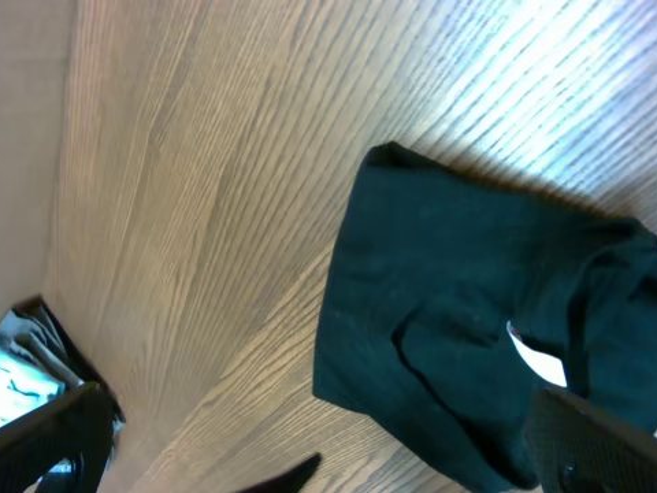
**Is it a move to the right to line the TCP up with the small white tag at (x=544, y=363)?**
yes

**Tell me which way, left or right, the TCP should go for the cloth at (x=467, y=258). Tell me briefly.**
Right, I think.

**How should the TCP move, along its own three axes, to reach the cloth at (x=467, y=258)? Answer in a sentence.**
It's 8.4 centimetres right, 4.1 centimetres down and 15.6 centimetres forward.

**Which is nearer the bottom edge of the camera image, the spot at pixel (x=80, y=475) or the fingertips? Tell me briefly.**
The spot at pixel (x=80, y=475) is closer to the bottom edge than the fingertips.

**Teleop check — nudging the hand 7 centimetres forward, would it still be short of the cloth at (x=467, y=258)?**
yes

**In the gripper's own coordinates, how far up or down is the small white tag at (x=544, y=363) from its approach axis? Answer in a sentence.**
It's 7.8 centimetres down in the gripper's frame.

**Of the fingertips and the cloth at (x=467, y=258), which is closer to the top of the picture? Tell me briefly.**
The cloth at (x=467, y=258) is closer to the top edge than the fingertips.

